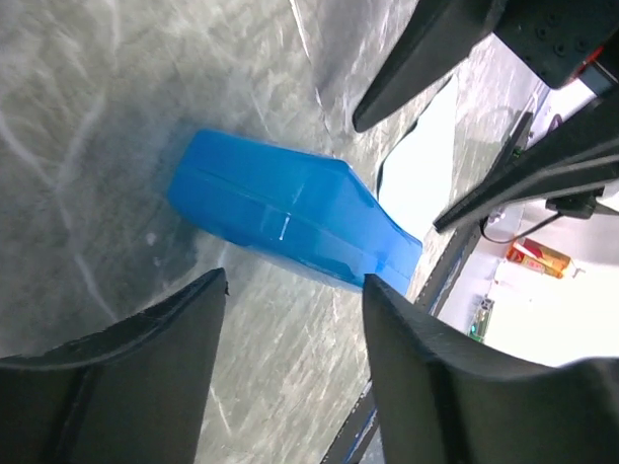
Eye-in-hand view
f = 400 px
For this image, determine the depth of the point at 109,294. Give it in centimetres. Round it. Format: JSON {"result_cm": 13}
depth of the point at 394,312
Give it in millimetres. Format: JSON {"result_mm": 102}
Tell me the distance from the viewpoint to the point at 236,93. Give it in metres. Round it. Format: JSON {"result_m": 0.15}
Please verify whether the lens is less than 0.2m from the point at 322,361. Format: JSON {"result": false}
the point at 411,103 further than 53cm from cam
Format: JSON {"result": false}
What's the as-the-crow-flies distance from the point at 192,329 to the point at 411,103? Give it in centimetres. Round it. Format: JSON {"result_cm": 23}
